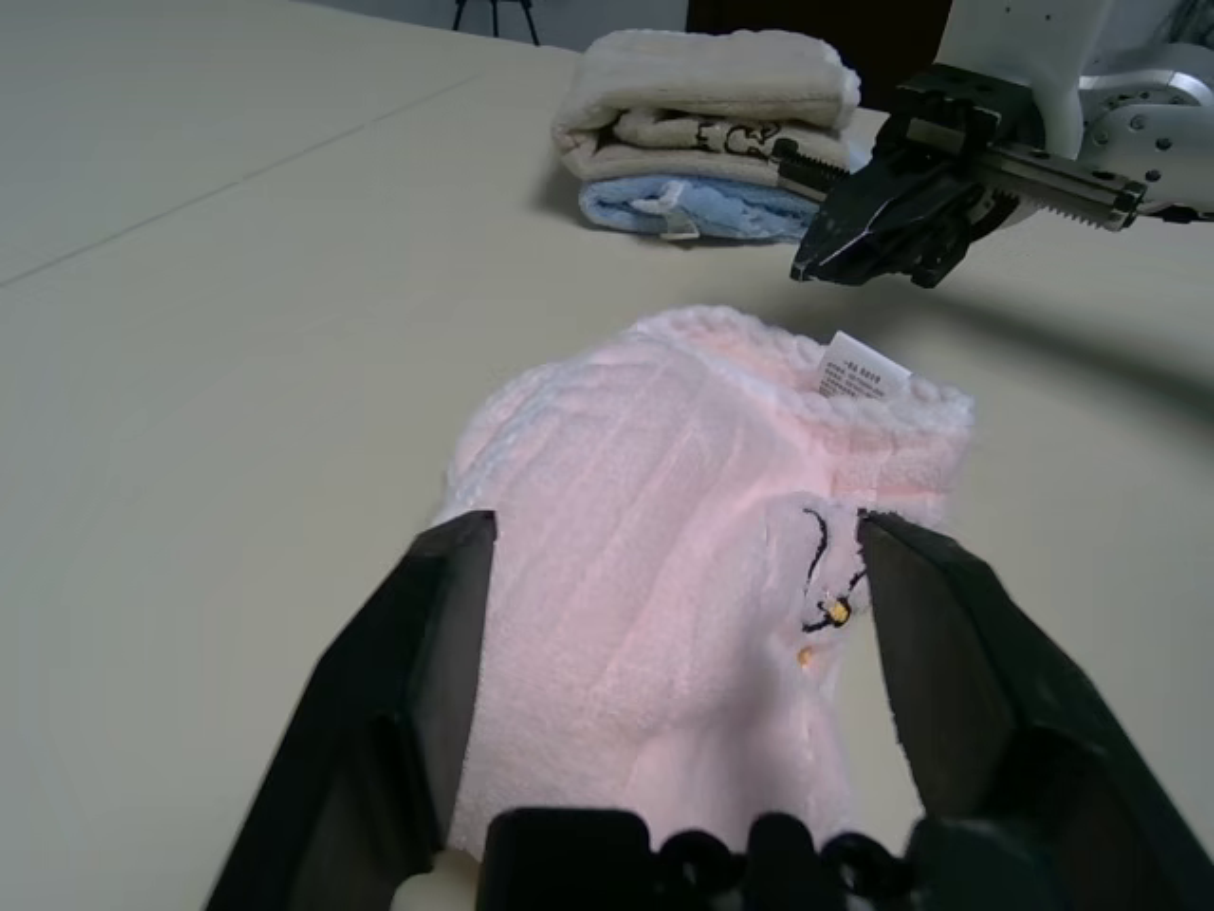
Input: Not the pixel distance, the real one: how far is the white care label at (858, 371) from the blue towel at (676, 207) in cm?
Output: 22.4
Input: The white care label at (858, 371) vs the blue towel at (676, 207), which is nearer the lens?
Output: white care label
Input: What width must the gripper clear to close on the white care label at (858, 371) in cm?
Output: 1.5
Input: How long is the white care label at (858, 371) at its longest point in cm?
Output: 2.3
